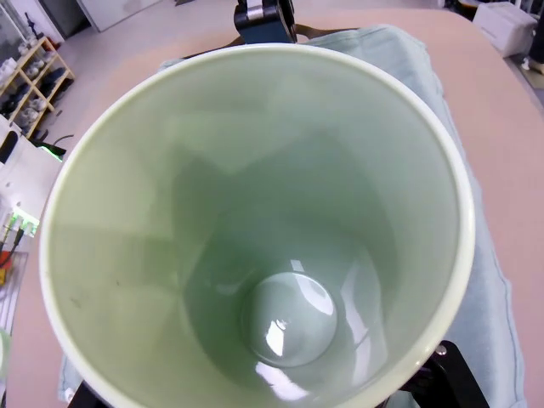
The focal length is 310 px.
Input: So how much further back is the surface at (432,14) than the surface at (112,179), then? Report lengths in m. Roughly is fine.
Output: 0.24 metres
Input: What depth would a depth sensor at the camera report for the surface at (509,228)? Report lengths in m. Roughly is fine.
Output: 0.19 metres
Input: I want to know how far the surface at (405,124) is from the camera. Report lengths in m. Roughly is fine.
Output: 0.08 metres
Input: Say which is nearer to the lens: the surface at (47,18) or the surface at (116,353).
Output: The surface at (116,353)
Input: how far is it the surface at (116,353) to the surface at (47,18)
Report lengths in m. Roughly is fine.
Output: 5.06 metres
